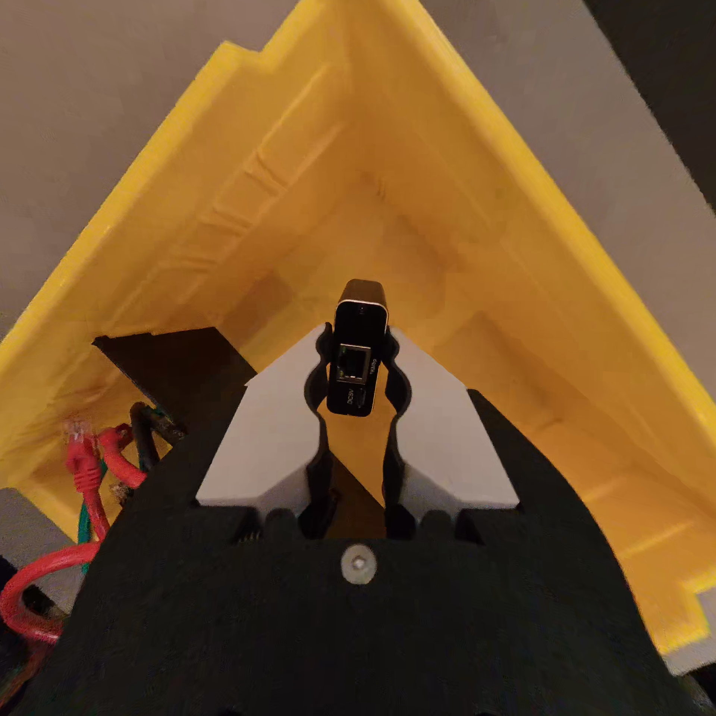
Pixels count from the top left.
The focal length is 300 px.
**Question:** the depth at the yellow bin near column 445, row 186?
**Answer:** 10.6 cm

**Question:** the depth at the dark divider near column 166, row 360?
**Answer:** 14.3 cm

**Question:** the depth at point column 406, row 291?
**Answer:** 17.8 cm

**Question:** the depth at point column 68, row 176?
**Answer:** 18.6 cm

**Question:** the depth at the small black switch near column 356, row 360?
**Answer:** 12.7 cm

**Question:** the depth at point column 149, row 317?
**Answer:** 13.4 cm

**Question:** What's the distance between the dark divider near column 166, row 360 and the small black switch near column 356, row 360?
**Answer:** 9.1 cm

